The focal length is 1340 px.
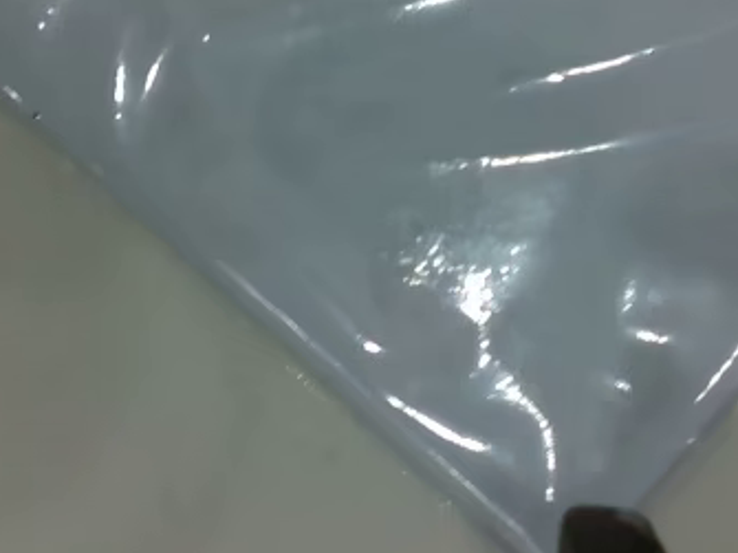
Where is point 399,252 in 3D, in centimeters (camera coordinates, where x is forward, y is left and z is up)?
(30.4, -0.7, 0.6)

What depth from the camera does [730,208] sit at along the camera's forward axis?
29.2 centimetres

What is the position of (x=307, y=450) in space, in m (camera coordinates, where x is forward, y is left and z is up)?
(0.309, 0.014, -0.040)

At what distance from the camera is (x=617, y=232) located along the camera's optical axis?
29.6cm

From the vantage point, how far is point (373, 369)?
1.003ft

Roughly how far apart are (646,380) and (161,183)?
11.9 centimetres

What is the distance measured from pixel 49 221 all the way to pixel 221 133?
4.7cm

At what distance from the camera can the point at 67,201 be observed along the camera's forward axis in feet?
1.043

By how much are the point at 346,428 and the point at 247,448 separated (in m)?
0.024

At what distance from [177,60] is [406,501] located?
0.115m

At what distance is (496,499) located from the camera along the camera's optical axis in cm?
30.2

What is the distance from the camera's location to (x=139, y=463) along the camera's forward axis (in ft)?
1.037

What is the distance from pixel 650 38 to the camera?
29.4cm

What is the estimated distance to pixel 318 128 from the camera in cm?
30.7

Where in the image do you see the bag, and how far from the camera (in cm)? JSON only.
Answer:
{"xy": [527, 27], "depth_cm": 29.8}
